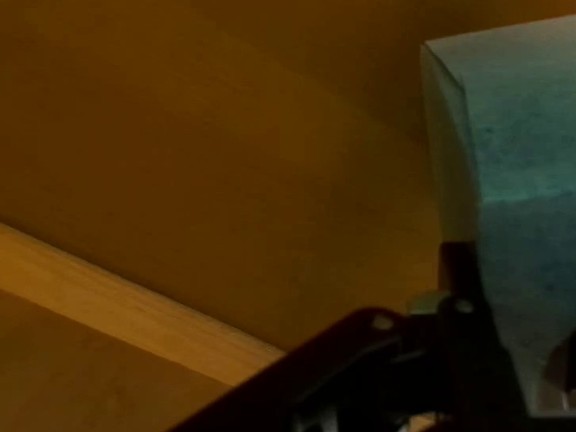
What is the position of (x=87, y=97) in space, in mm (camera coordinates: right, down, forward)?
(-97, -58, 302)

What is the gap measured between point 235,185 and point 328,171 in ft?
0.17

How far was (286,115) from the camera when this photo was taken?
0.30 meters

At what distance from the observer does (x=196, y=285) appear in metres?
0.35

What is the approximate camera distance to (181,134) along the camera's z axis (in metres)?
0.31

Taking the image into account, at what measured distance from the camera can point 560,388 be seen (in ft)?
0.33

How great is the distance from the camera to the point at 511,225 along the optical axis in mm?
115

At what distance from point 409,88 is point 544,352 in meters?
0.20

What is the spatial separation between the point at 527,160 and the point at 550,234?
0.058 feet

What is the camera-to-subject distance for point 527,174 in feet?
0.39

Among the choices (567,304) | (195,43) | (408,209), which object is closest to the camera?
(567,304)

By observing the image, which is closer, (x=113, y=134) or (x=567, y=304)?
(x=567, y=304)

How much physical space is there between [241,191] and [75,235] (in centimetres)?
9.6

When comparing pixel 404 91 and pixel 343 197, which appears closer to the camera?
pixel 404 91

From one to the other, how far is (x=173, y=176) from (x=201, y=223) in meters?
0.03

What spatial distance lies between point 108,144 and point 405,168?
15.3 centimetres

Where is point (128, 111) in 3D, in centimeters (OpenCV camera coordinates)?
(-7.8, -5.2, 30.3)

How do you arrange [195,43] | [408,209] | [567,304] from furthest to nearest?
[408,209] > [195,43] > [567,304]

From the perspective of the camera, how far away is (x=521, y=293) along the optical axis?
12.0cm

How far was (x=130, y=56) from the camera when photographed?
291 millimetres

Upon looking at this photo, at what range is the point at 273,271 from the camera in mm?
339

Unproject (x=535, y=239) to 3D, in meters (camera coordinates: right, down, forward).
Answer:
(0.051, 0.005, 0.115)

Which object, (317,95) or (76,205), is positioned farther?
(76,205)
